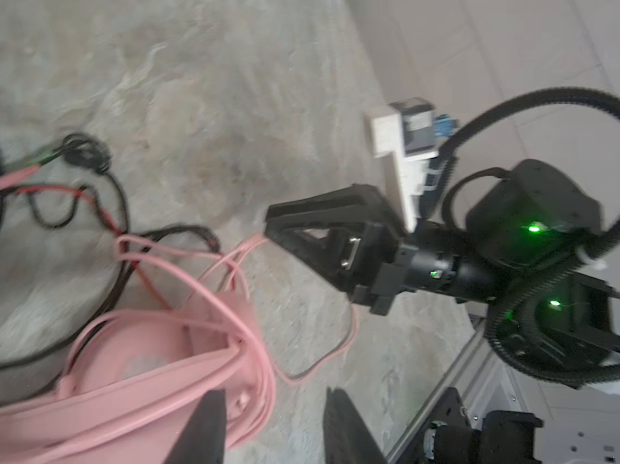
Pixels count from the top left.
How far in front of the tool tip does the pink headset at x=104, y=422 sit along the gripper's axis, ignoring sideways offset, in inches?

2.3 inches.

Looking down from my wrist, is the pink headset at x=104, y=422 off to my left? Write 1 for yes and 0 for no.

1

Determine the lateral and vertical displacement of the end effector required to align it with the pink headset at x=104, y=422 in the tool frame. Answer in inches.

Left: 3.2 inches, down: 3.6 inches.

